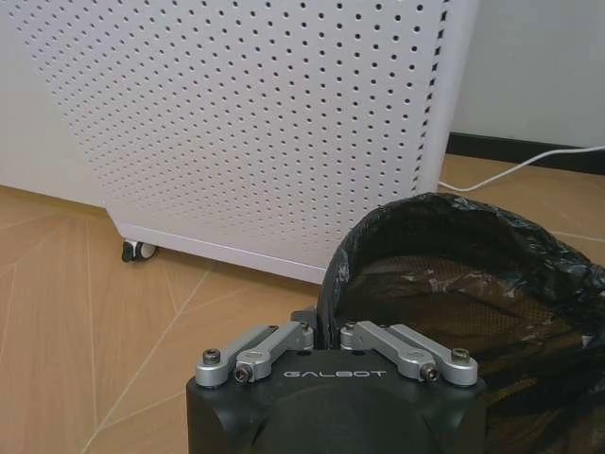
How far does the camera sit from the point at x=263, y=189? 505mm
I want the one farther from the camera, the point at x=342, y=78 or the point at x=77, y=214. The point at x=77, y=214
What's the z-distance of the point at x=161, y=325 from the camera? 638mm
Depth of the point at x=50, y=424 from the viewer? 530mm
the camera and the point at x=89, y=163 more than 400mm apart? True or false? True
